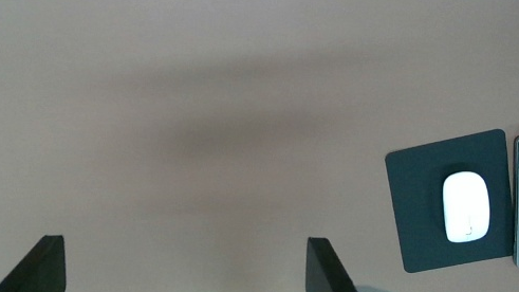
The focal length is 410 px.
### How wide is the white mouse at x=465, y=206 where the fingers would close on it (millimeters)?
approx. 60 millimeters

